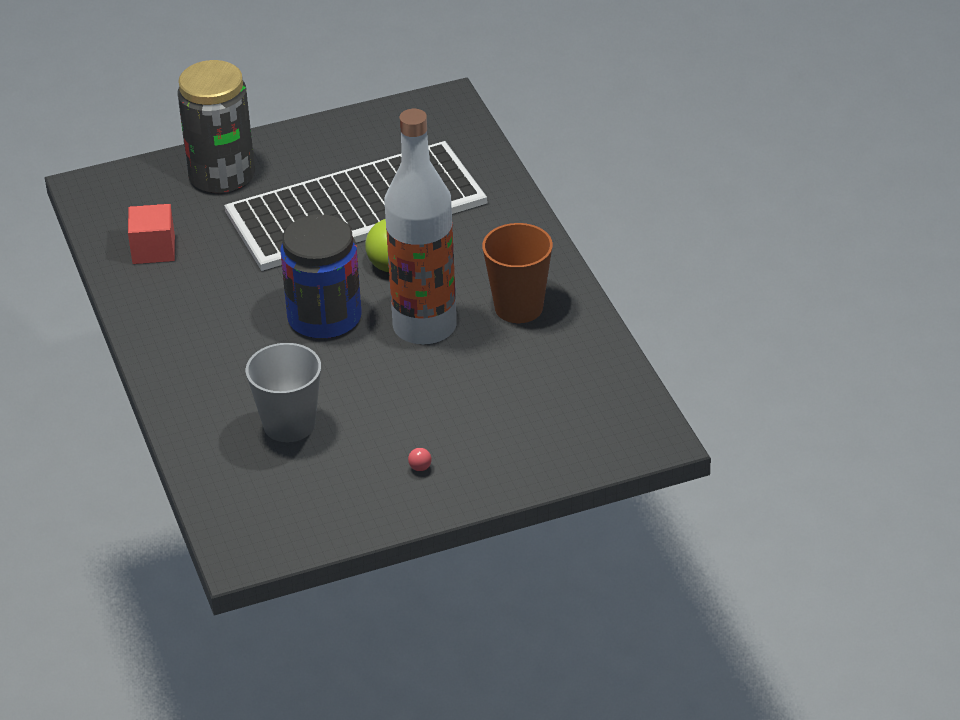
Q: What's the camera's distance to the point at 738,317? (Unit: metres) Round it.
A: About 4.2 m
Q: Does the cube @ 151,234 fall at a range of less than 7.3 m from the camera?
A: Yep
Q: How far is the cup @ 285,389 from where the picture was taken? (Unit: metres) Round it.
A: About 2.9 m
